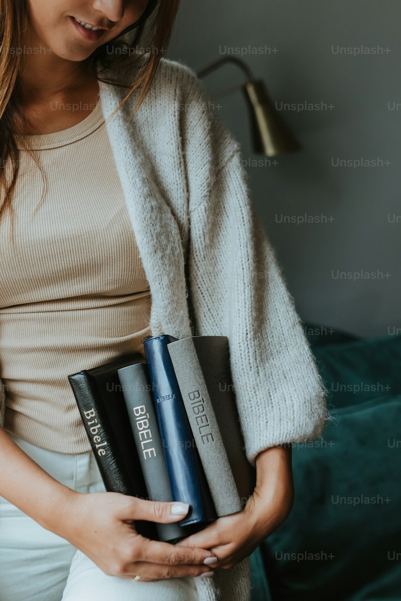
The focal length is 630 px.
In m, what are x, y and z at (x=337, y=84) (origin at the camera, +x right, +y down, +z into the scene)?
(0.38, -0.60, 1.74)

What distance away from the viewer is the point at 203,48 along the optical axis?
1724 millimetres

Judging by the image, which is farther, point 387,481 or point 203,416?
point 387,481

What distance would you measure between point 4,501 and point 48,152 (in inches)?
18.7

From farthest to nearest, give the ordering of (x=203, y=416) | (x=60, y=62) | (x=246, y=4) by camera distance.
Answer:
(x=246, y=4)
(x=60, y=62)
(x=203, y=416)

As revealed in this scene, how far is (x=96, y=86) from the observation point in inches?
37.2

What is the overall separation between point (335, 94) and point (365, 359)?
752 millimetres

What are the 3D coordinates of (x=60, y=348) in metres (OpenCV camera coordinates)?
(-0.19, 0.06, 0.85)

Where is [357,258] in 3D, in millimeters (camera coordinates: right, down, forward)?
(477, -128, 1909)

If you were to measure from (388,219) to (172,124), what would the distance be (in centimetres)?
113

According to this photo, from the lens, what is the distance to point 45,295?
33.5 inches

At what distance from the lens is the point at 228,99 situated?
1770mm

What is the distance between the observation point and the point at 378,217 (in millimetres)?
1865

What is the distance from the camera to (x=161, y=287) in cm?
86

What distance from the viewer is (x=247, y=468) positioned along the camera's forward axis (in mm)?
862

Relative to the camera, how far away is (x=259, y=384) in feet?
2.83

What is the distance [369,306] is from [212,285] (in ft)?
3.82

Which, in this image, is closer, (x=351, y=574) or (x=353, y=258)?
(x=351, y=574)

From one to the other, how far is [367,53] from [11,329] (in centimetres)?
133

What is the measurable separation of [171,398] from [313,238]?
1.23 metres

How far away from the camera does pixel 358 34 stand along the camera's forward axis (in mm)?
1703

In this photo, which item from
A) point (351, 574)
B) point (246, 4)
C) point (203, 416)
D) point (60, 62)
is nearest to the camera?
point (203, 416)
